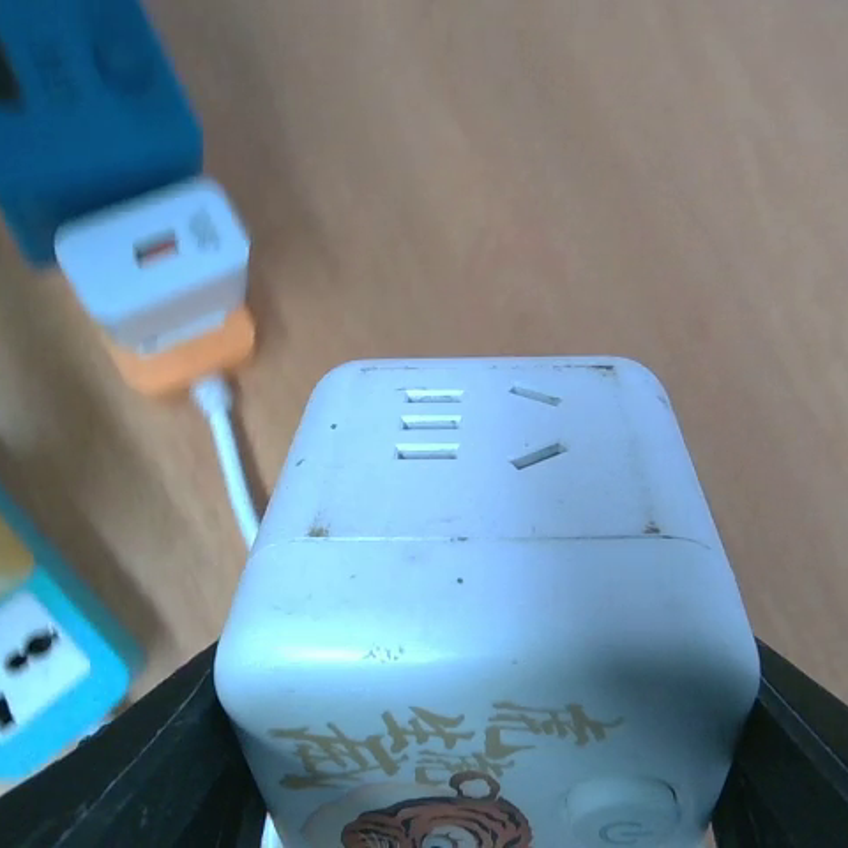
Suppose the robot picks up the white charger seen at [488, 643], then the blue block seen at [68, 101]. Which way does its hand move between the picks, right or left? left
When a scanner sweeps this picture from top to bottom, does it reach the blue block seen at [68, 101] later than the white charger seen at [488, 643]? no
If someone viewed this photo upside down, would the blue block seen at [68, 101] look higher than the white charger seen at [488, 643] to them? no
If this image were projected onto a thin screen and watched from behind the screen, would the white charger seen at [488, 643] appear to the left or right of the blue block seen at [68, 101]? left
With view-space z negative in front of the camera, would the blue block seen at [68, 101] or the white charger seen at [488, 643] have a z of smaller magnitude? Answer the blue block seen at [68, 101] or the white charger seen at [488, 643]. the white charger
